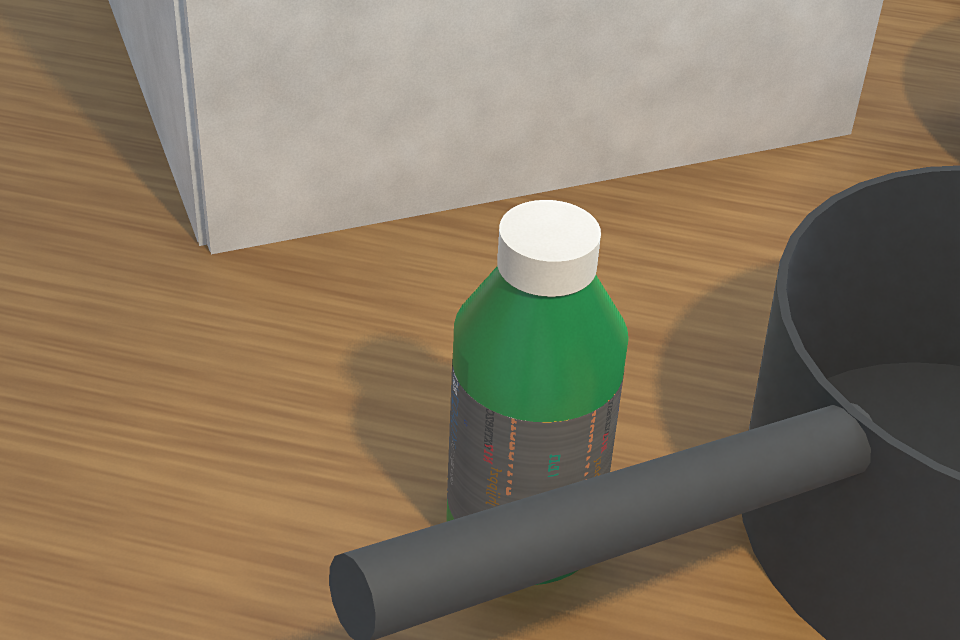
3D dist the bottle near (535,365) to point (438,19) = 208 millimetres.
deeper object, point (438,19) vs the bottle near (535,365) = Point (438,19).
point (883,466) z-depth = 432 millimetres.
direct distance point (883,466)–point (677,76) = 275 millimetres.
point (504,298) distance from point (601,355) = 34 millimetres.
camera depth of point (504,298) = 443 millimetres.
